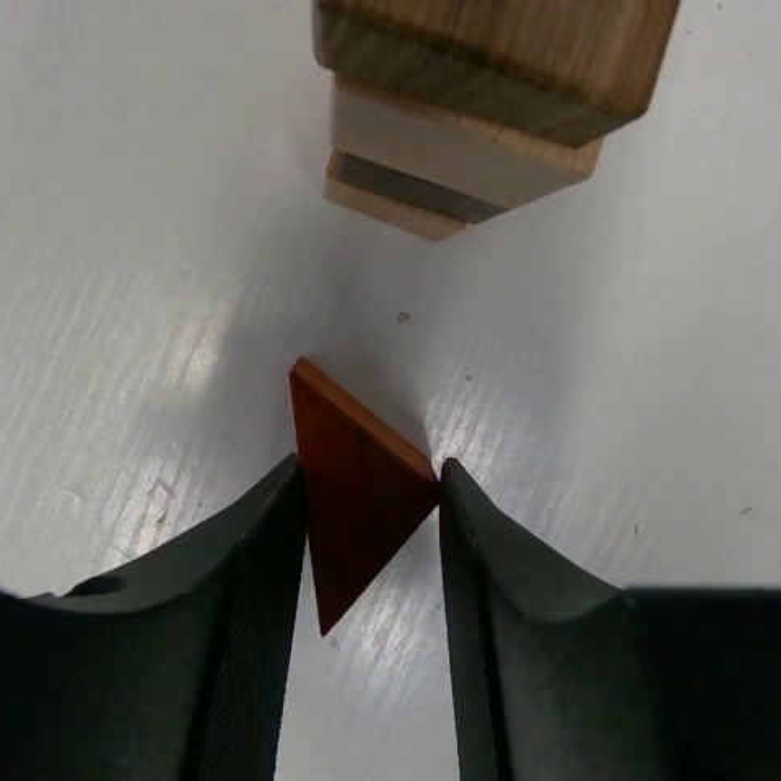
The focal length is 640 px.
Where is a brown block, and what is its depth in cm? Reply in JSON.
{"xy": [565, 72], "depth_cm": 5.2}
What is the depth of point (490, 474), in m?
0.168
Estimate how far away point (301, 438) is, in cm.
13.2
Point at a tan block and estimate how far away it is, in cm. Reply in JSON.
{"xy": [423, 223], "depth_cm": 13.9}
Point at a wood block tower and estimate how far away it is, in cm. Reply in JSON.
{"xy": [474, 106], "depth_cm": 6.2}
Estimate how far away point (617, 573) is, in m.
0.177
